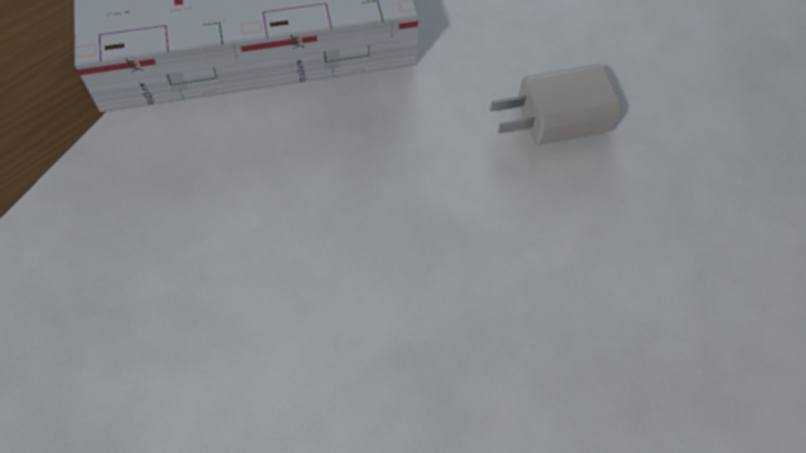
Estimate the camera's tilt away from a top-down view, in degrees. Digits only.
28

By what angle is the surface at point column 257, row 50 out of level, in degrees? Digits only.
90

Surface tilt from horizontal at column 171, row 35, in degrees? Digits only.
0

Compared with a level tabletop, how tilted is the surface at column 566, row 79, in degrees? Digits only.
1

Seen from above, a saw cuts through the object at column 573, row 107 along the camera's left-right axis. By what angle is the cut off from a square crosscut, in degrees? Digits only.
74

